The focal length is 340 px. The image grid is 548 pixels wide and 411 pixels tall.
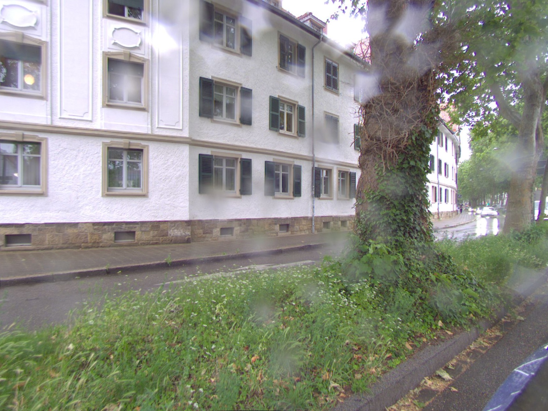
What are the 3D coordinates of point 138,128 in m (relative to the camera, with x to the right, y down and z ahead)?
(-4.79, -2.61, 11.74)

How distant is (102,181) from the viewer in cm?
1122

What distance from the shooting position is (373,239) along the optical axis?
167 inches

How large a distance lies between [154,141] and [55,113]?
3.18 meters

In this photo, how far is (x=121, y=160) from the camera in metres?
12.0

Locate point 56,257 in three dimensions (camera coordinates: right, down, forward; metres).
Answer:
(-6.00, 1.38, 9.03)

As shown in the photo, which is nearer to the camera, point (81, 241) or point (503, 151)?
point (81, 241)

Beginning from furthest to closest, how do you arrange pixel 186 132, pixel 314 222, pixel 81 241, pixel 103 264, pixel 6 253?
pixel 314 222
pixel 186 132
pixel 81 241
pixel 6 253
pixel 103 264

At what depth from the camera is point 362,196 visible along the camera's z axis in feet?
16.8

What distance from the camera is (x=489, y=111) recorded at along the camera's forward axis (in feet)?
59.5

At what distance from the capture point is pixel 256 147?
49.1 ft

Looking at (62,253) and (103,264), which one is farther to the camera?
(62,253)

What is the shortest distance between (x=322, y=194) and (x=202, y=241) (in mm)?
8270

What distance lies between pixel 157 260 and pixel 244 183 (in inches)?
245

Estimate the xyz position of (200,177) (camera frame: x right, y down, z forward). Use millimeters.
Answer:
(-2887, -1057, 13159)

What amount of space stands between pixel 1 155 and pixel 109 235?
4.11 meters

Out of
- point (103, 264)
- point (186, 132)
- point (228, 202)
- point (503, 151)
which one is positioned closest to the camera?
point (103, 264)

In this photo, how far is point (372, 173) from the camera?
16.6 feet

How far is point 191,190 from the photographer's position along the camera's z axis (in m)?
13.0

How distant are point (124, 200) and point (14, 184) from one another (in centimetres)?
333

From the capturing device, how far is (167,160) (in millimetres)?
12254

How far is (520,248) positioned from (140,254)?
1001 centimetres

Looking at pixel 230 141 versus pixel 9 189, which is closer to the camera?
pixel 9 189
